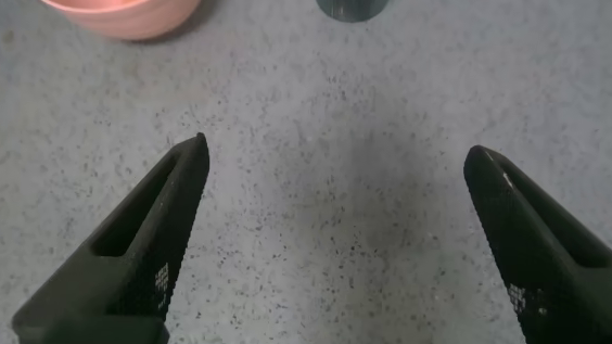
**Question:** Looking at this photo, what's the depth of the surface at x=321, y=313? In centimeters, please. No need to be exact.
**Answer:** Around 25 cm

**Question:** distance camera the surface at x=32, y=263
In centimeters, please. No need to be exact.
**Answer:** Around 27 cm

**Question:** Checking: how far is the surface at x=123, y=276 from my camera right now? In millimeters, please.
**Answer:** Around 71 mm

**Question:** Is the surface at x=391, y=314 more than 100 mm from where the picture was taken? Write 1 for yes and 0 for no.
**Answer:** 1

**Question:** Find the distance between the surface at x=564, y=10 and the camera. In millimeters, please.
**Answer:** Around 326 mm

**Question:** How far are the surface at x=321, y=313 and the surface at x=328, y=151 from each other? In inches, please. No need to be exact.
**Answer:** Around 5 in

